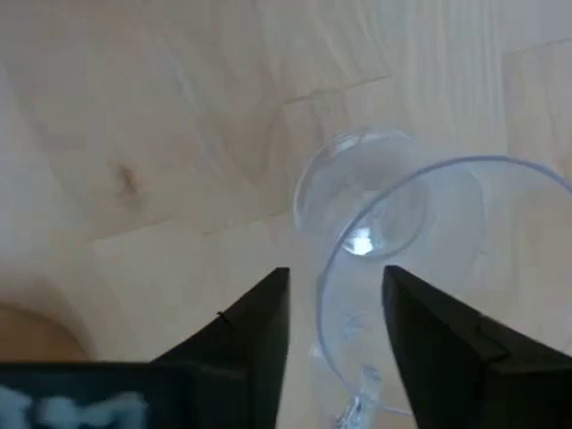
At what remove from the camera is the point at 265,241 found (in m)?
0.170

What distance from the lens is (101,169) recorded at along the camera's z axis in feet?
0.509

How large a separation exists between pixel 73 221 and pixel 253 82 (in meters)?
0.093

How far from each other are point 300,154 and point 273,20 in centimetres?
5.1

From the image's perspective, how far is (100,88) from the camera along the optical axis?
0.146m

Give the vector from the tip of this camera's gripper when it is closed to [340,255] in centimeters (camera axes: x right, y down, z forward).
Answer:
(1.1, 0.0, 6.7)

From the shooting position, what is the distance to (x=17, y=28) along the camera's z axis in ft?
0.450

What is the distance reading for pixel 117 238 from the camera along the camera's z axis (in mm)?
164

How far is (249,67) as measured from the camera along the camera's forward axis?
0.147m

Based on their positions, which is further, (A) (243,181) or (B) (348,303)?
(B) (348,303)

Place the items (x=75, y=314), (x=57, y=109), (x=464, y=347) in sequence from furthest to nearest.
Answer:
(x=75, y=314) → (x=57, y=109) → (x=464, y=347)

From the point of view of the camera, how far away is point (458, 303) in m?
0.078

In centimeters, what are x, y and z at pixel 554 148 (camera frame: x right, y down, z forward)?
(12.1, -3.0, 16.8)

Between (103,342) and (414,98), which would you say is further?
(103,342)

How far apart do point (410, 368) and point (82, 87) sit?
145 millimetres

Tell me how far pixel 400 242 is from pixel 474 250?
3.8 cm

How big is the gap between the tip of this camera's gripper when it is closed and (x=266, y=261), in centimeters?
6.9

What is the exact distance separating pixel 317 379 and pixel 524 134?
153 mm

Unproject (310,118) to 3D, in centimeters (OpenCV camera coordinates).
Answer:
(1.0, -3.9, 15.5)

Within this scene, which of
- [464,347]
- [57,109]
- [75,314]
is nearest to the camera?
[464,347]

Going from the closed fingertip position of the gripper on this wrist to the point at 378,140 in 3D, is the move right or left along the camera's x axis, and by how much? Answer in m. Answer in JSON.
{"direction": "right", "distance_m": 0.025}

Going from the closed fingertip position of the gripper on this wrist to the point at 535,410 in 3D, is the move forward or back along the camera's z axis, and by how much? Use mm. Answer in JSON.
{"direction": "back", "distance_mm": 63}

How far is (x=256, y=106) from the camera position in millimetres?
152

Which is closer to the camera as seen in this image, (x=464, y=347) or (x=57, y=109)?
(x=464, y=347)

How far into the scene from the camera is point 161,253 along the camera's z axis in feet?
0.552

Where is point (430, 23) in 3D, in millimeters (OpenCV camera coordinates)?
(57, -75, 147)

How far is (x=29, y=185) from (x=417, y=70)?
162 millimetres
